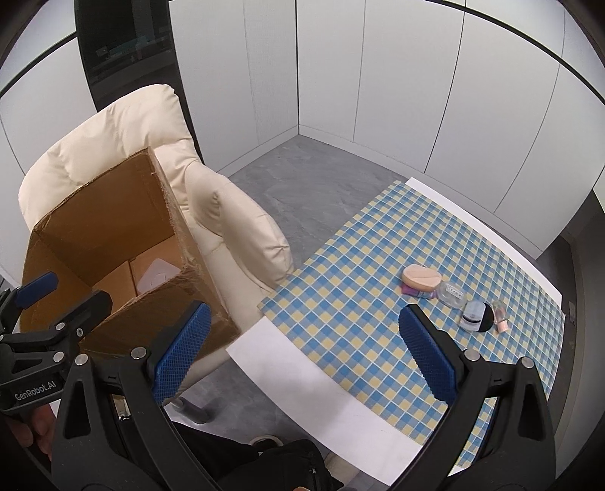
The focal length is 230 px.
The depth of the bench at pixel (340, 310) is 0.33 metres.
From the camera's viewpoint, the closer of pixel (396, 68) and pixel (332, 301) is pixel (332, 301).
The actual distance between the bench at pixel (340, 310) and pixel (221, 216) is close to 0.26 metres.
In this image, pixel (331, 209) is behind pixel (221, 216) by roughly 0.70 metres.
